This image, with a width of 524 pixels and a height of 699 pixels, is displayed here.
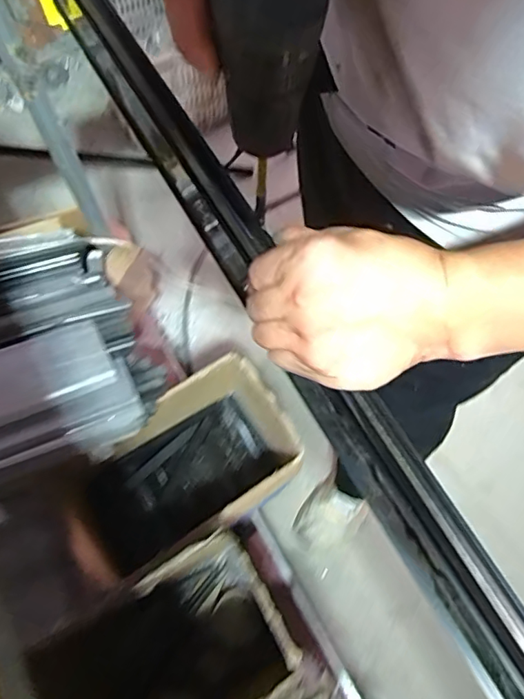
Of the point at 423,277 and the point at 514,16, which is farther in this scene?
the point at 423,277

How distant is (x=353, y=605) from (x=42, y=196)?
1.275 metres

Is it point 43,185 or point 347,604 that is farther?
point 43,185

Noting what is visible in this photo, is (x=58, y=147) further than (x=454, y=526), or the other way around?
(x=58, y=147)

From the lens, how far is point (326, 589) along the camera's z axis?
43.37 inches

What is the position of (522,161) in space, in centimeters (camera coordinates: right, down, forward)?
(11.7, -8.4, 24.2)

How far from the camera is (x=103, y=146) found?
61.82 inches

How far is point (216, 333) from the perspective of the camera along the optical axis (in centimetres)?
130.0

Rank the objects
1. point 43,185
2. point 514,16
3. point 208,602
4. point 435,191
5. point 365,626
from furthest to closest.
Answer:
point 43,185, point 365,626, point 208,602, point 435,191, point 514,16

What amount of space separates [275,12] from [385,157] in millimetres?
203

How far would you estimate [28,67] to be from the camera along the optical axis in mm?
618

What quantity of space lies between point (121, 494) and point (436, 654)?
0.710m

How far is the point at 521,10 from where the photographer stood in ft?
0.568

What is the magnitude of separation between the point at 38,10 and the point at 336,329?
0.524 metres

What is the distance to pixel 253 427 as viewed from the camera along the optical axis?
0.988 meters

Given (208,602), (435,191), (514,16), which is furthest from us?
(208,602)

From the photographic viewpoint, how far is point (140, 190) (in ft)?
4.906

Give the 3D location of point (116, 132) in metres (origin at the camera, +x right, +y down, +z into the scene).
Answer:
(-0.432, -0.644, 1.596)

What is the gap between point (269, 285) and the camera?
30.5 cm

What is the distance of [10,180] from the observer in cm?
153.1

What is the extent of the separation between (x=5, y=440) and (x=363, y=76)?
625 mm

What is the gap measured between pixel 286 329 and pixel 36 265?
0.657 meters

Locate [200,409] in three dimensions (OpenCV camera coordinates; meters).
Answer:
(-0.115, 0.114, 1.018)
